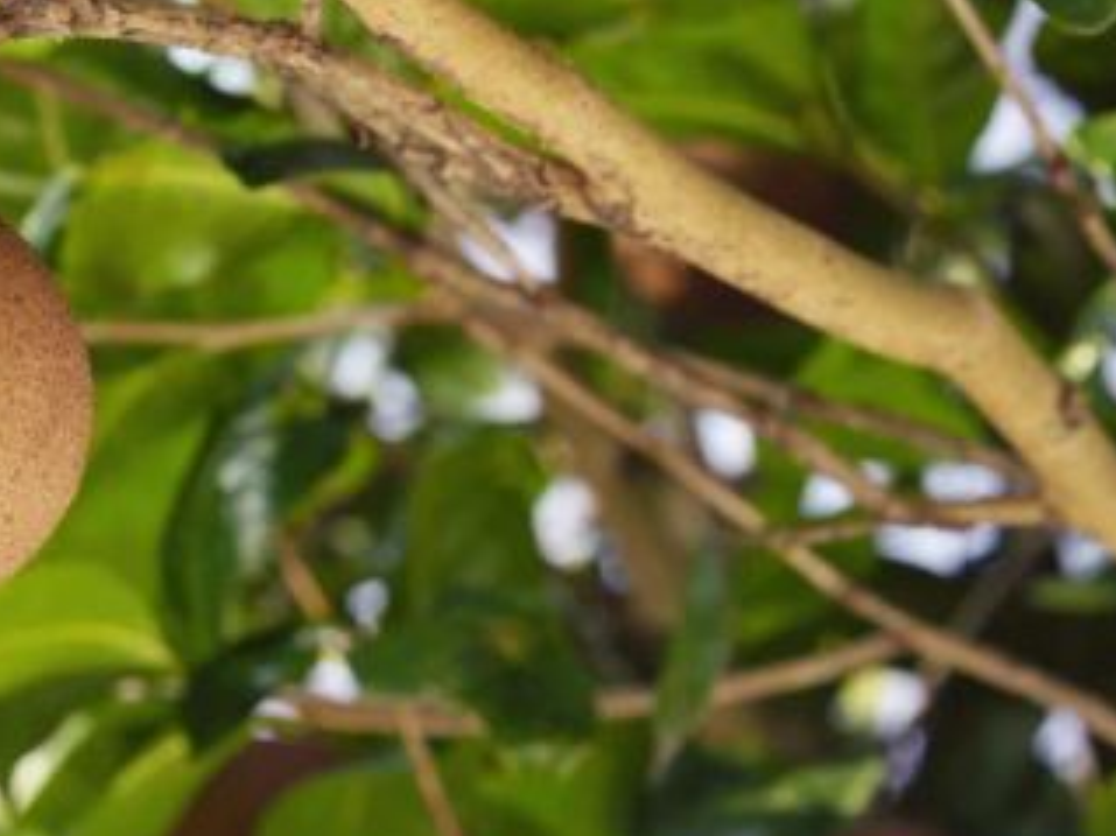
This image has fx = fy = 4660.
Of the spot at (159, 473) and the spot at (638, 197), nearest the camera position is the spot at (638, 197).
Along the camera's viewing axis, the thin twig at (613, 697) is 88.8 cm out.
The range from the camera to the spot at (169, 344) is 84.9 cm.
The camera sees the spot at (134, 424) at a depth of 86.0 cm.
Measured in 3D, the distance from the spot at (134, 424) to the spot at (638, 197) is 28.3 cm.
